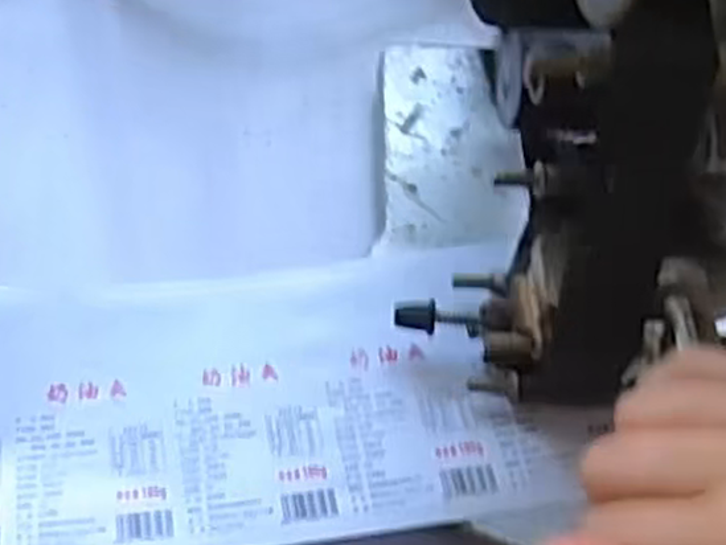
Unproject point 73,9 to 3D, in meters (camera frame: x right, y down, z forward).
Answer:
(-0.160, -0.145, 0.510)

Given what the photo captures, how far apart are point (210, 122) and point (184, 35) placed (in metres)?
0.064

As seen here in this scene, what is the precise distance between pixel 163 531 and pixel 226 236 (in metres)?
0.154

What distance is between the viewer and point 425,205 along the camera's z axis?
0.429 metres

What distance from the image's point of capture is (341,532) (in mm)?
343

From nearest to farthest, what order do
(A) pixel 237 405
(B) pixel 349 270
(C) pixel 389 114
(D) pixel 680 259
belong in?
(D) pixel 680 259 → (A) pixel 237 405 → (B) pixel 349 270 → (C) pixel 389 114

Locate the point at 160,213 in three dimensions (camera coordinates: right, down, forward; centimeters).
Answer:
(-9.6, -2.8, 43.8)

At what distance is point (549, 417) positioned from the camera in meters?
0.375

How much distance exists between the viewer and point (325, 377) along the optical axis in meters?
0.374

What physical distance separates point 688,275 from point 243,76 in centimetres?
25.9

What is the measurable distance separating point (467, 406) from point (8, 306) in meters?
0.186

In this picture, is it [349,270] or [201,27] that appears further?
[201,27]

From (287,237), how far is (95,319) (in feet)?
0.345

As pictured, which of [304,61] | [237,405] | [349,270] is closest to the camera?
[237,405]

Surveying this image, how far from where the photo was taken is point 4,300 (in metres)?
0.373

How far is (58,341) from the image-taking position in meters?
0.366

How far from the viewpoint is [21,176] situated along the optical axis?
43.8cm

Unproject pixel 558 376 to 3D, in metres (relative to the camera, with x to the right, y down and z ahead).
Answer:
(0.066, 0.036, 0.340)

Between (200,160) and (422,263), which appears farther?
(200,160)

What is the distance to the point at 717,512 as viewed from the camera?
0.261 meters

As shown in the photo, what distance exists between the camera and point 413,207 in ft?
1.405

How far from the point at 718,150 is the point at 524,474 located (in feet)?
0.433

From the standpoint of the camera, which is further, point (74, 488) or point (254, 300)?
point (254, 300)
